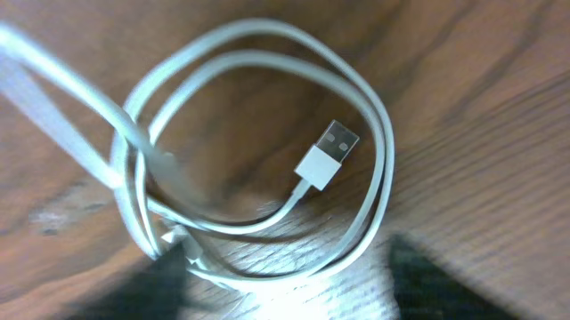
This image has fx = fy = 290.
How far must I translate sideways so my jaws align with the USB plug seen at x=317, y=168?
Right by 14 mm
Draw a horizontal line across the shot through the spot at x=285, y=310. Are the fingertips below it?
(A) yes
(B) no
B
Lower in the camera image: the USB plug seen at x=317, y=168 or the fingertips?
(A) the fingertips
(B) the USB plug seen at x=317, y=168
A
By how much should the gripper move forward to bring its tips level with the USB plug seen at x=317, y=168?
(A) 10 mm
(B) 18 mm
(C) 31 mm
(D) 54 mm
C
